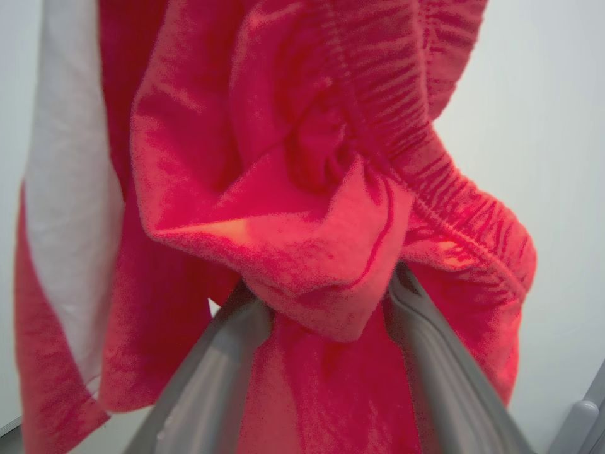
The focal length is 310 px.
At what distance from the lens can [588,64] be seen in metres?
0.415

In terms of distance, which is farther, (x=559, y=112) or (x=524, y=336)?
(x=524, y=336)

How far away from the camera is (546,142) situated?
46.4cm

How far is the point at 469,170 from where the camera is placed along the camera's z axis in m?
0.522

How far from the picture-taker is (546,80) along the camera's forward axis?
0.443 meters

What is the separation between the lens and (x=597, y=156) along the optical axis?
0.437m

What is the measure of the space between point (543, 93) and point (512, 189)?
0.148 meters

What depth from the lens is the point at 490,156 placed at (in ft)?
1.652

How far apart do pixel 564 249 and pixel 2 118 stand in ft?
2.982

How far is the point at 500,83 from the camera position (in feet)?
1.549

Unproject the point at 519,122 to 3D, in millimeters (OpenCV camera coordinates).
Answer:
(342, -165, 474)

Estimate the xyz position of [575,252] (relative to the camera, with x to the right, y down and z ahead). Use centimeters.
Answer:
(45.1, 4.1, 47.3)

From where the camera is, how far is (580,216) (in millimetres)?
462

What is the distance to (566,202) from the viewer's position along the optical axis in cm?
46.7

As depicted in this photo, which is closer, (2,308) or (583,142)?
(583,142)

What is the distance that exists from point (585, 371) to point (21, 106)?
40.99 inches

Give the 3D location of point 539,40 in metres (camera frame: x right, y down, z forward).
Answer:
(0.343, -0.272, 0.435)

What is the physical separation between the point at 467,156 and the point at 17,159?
728 mm

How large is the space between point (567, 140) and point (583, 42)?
13.4 cm
